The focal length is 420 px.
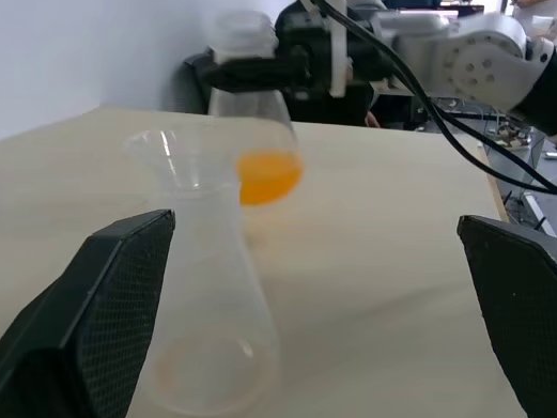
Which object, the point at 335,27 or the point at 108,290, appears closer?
the point at 108,290

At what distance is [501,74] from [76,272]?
29.6 centimetres

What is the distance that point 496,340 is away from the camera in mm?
82

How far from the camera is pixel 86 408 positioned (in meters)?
0.062

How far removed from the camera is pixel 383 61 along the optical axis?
0.922 ft

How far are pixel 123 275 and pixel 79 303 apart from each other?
0.011 metres

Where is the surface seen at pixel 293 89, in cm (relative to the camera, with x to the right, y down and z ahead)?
(1.0, -8.0, 28.0)

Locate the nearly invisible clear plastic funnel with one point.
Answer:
(165, 151)

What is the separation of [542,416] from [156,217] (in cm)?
8.1

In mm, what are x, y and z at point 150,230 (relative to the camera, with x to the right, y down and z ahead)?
(-26, 4, 86)

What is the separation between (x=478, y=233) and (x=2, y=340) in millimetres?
91

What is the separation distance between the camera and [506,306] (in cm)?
7.9

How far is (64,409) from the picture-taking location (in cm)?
6.0

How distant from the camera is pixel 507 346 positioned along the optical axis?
0.077 m

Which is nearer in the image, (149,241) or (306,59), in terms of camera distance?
(149,241)

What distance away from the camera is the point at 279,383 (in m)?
0.240

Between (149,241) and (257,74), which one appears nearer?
(149,241)

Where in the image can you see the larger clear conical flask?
(257, 103)

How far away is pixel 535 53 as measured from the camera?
10.80 inches
